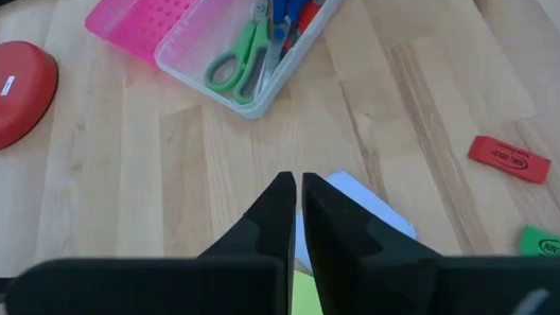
[request] What's the z-distance of the green block at (539, 243) from the camera, in centimetres? Answer in JSON.
[reply] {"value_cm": 23}
[request] What's the z-distance of the green-handled scissors at (247, 52) from the camera, in centimetres? Answer in JSON.
[reply] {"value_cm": 35}
[request] What's the z-distance of the red block at (492, 152) from the camera, in centimetres? Answer in JSON.
[reply] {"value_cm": 26}
